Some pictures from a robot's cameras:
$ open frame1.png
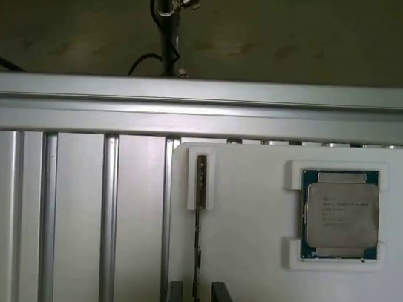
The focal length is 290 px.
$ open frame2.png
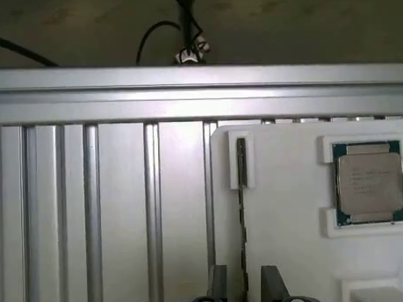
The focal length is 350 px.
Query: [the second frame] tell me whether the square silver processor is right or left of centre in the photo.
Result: Right.
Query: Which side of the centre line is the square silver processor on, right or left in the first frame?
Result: Right.
